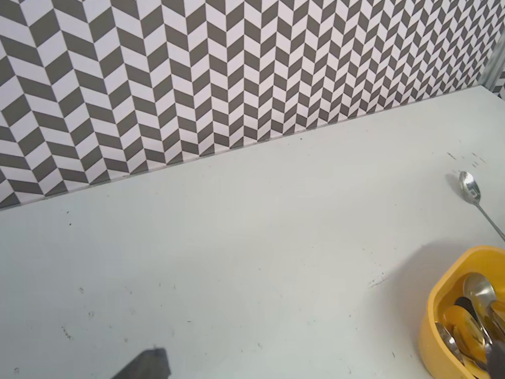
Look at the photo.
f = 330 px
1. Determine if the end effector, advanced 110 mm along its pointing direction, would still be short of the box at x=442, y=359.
Yes.
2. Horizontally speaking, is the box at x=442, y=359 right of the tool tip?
Yes.
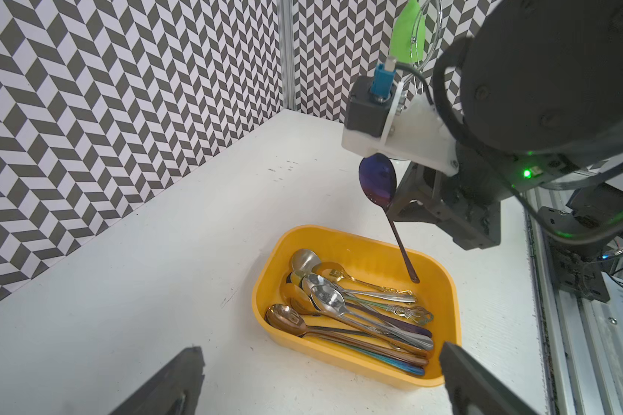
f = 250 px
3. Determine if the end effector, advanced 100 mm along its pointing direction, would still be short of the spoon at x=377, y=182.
Yes.
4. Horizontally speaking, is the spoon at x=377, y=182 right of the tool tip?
Yes.
